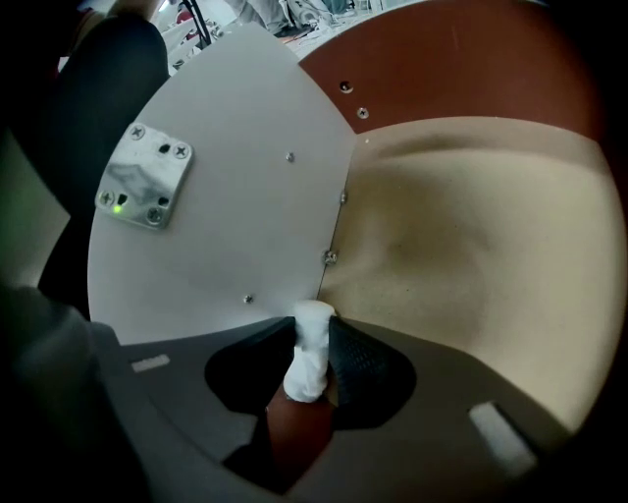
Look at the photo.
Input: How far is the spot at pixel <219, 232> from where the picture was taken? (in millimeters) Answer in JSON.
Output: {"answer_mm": 74}
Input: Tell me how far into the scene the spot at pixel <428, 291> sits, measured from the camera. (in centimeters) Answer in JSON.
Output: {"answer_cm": 9.2}
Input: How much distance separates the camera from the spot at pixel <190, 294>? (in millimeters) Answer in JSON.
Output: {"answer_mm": 66}
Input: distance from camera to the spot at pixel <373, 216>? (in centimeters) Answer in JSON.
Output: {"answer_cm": 12.4}
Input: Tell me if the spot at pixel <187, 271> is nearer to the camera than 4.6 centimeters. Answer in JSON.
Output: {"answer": false}
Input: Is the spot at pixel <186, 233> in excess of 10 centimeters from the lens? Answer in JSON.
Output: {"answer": false}
